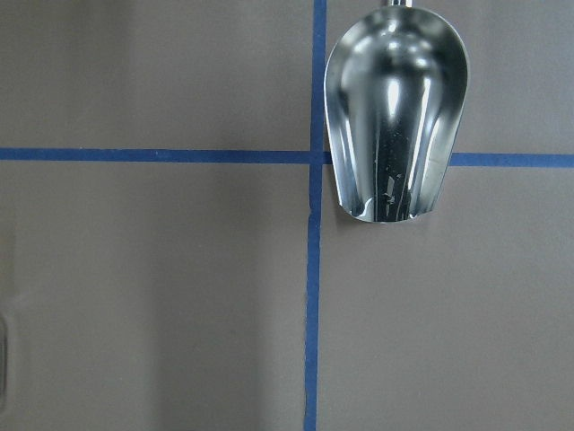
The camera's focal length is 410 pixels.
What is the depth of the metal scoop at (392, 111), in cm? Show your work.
True span ≈ 9.3 cm
Edges: (325, 111), (462, 111)
Span in pixels = 462 − 325 = 137 px
Depth = focal length × true span ÷ span in pixels = 410 × 9.3 ÷ 137 = 27.8 cm
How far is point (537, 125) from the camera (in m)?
0.313
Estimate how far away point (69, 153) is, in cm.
33.1
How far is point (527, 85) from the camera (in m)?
0.313
